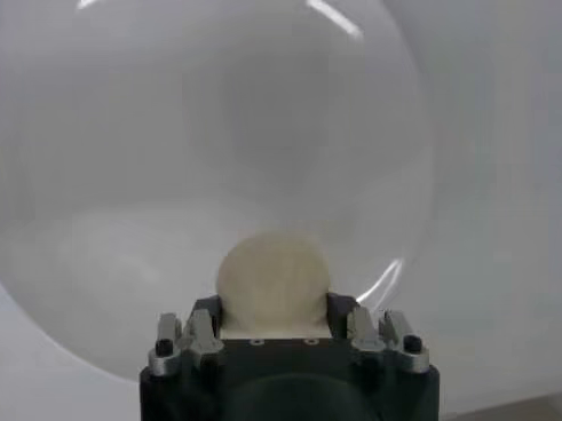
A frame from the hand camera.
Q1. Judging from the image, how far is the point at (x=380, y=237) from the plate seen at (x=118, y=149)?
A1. 20.4 centimetres

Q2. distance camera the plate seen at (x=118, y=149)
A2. 25.3 centimetres

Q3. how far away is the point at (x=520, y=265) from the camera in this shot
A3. 35.2 centimetres

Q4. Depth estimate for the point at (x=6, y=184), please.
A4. 22.9 centimetres

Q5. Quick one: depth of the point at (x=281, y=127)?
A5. 27.7 centimetres

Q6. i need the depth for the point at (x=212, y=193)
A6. 27.3 centimetres

